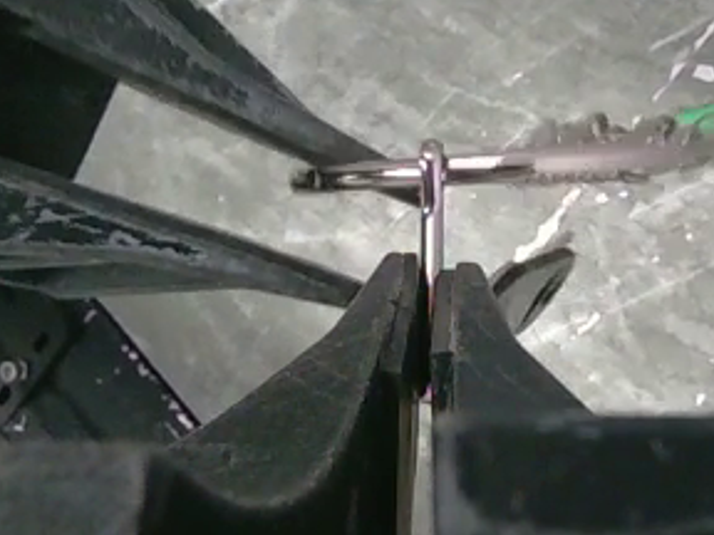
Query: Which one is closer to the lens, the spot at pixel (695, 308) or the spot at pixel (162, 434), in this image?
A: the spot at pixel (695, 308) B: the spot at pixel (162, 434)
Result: A
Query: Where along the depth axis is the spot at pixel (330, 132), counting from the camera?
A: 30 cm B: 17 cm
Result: B
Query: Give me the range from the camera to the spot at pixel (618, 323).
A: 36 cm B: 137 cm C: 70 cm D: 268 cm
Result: A
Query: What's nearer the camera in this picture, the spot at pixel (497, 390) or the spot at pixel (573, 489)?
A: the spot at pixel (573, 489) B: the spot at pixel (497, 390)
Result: A
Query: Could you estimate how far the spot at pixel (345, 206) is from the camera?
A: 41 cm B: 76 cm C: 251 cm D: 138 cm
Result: A
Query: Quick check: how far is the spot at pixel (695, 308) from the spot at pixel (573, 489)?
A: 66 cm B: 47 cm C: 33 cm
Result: C
